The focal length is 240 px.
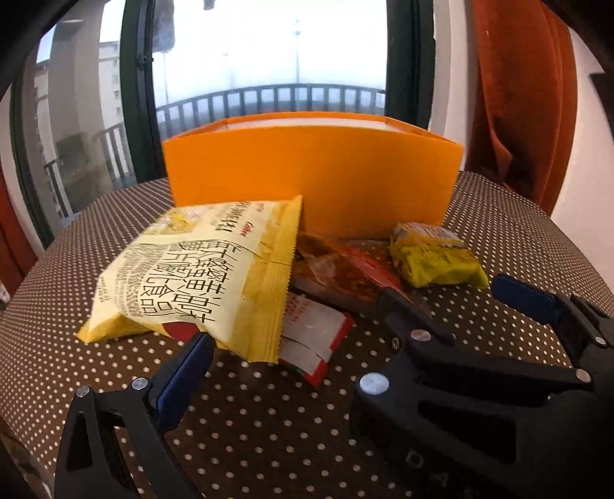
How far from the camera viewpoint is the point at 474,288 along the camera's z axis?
191 millimetres

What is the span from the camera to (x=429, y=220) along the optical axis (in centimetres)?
23.6

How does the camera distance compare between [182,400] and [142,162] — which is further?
[142,162]

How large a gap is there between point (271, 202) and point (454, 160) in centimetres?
18.8

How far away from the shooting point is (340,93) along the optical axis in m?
0.550

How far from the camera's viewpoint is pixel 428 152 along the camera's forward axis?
18.6 cm

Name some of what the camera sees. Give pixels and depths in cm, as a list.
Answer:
- big pale yellow chip bag [200, 276]: 11.5 cm

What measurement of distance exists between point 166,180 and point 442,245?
21.52 inches

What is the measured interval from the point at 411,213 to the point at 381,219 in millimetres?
34

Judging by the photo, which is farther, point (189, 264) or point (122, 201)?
point (122, 201)

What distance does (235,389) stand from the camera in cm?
12.5

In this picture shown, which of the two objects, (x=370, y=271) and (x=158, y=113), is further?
(x=158, y=113)

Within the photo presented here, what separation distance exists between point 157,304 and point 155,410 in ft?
0.209

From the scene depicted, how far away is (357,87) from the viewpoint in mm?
539

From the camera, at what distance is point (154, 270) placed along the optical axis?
4.72 inches

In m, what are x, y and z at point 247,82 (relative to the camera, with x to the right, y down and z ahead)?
(-0.177, -0.520, 0.502)

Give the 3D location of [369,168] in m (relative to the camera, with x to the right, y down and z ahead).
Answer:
(0.054, -0.088, 0.196)

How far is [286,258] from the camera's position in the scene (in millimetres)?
141
